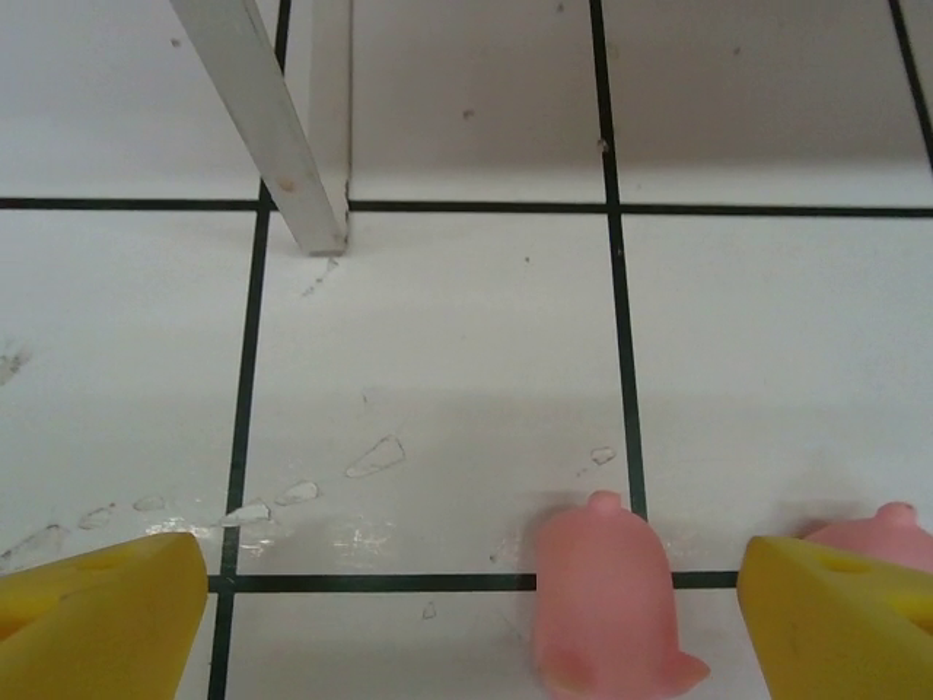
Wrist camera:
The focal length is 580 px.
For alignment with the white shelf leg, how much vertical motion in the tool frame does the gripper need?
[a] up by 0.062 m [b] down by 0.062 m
[a] up by 0.062 m

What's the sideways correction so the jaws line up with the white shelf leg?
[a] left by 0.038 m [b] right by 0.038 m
[a] left by 0.038 m

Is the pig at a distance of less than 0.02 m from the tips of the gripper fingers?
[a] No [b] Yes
[a] No

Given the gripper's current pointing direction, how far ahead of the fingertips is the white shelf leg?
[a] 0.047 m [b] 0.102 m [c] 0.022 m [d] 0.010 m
[a] 0.047 m

